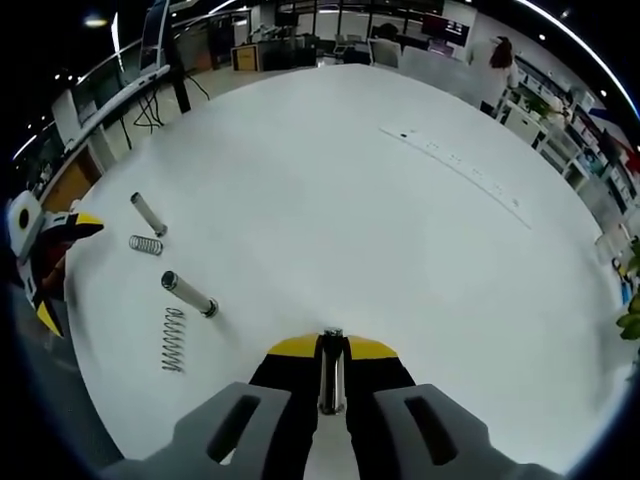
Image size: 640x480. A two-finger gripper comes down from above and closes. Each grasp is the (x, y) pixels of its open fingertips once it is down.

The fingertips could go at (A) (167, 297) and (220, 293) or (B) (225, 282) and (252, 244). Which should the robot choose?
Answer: A

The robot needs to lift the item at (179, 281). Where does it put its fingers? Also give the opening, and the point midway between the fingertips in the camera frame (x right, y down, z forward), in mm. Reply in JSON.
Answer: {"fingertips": [[180, 316], [202, 276]], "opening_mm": 34, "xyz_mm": [-94, 36, 121]}

